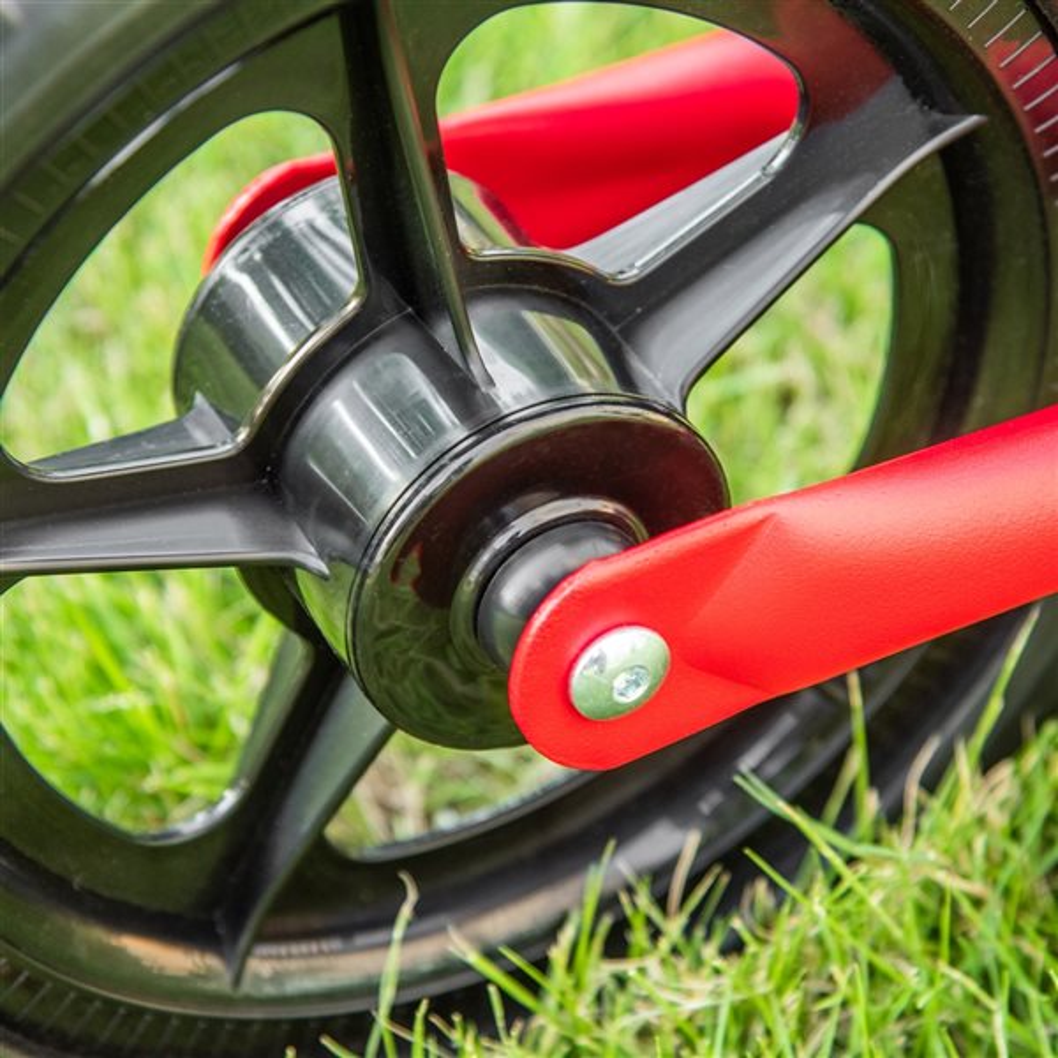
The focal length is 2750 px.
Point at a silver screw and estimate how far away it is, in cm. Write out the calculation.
Location: (619, 672)
Endpoints: (577, 707), (660, 637)
Size in pixels = sqrt((660 - 577)**2 + (707 - 637)**2) = 109 px
Real size ~ 1.4 cm
Distance = focal length * real size / size in pixels = 2750 * 1.4 / 109 = 35.3 cm
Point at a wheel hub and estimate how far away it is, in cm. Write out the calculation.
Location: (439, 462)
Endpoints: (233, 245), (551, 584)
Size in pixels = sqrt((551 - 233)**2 + (584 - 245)**2) = 465 px
Real size ~ 6.1 cm
Distance = focal length * real size / size in pixels = 2750 * 6.1 / 465 = 36.1 cm
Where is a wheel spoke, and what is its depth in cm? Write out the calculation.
Location: (757, 233)
Endpoints: (623, 332), (972, 117)
Size in pixels = sqrt((972 - 623)**2 + (332 - 117)**2) = 410 px
Real size ~ 5.7 cm
Distance = focal length * real size / size in pixels = 2750 * 5.7 / 410 = 38.2 cm
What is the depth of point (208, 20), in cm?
32.7
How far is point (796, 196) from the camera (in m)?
0.385
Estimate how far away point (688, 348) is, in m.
0.380
